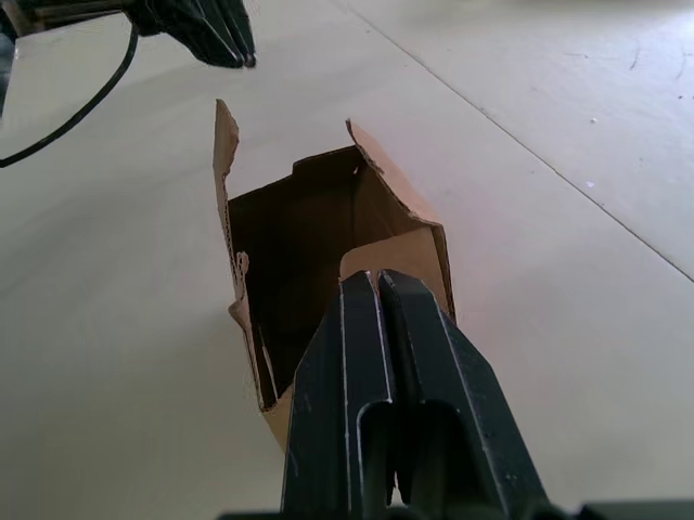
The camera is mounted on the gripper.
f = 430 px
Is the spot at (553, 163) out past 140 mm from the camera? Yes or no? yes
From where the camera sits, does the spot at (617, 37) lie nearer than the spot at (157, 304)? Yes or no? no
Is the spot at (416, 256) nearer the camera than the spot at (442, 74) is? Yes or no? yes
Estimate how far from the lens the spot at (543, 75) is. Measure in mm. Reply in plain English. The spot at (543, 75) appears at a camera distance of 339 mm.
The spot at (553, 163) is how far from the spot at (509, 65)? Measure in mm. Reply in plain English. distance from the spot at (509, 65) to the spot at (553, 163) is roughly 128 mm
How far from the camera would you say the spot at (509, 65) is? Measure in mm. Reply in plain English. In camera coordinates, the spot at (509, 65) has a depth of 354 mm.
